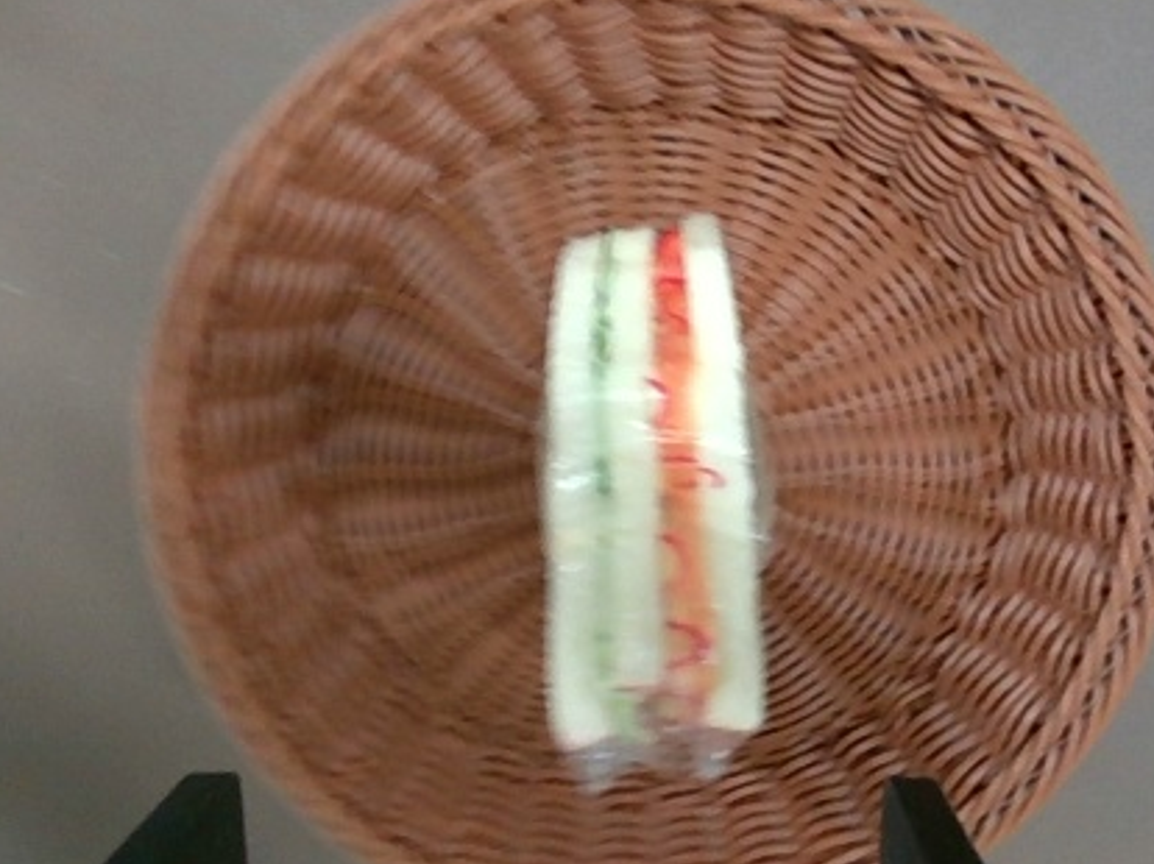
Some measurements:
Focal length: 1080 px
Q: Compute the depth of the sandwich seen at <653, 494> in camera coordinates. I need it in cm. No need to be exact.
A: 25 cm
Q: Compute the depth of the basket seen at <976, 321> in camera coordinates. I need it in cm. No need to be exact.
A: 33 cm
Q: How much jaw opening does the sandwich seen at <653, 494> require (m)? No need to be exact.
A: 0.05 m
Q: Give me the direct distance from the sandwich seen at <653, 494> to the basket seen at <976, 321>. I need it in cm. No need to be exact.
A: 14 cm
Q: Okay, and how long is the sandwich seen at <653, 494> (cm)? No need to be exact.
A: 14 cm
